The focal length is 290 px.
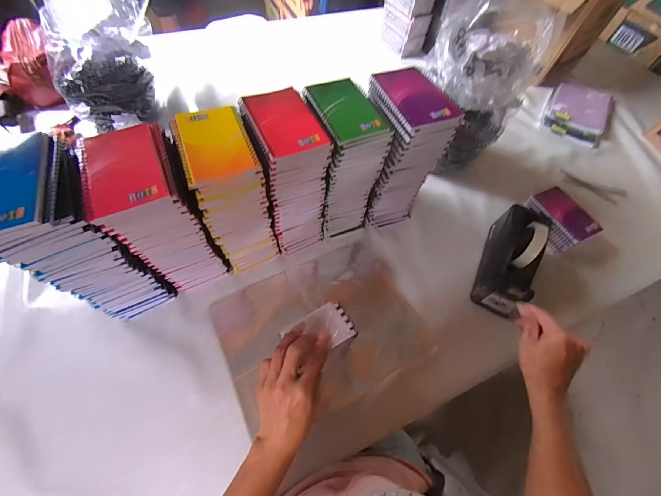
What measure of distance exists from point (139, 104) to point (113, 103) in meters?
0.053

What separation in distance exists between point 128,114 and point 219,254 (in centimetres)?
45.3

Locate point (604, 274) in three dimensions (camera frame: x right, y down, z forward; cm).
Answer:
(57.1, 5.5, 59.6)

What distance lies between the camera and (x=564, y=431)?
0.337 m

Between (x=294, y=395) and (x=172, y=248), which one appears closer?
(x=294, y=395)

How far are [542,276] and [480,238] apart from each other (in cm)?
19.2

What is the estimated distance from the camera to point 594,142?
786 millimetres

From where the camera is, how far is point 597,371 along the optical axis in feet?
4.034

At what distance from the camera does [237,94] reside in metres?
0.811

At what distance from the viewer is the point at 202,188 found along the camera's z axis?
0.351 m

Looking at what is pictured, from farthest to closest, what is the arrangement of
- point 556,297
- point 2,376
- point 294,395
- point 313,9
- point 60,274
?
point 313,9
point 556,297
point 2,376
point 60,274
point 294,395

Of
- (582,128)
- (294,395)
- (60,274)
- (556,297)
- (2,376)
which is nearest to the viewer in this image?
(294,395)

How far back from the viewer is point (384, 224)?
2.059ft

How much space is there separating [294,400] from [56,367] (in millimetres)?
425

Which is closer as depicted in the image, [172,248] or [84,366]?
[172,248]

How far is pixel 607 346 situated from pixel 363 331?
146.8 centimetres

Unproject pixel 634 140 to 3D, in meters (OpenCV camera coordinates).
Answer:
(0.851, -0.299, 0.802)

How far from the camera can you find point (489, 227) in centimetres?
62.8

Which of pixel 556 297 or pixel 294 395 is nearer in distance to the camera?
pixel 294 395

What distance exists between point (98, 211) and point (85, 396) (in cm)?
36.1

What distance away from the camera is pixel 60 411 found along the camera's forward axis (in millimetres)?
442

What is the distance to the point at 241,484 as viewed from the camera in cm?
30.3

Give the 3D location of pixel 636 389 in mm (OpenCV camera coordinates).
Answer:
(1287, 595, 1206)
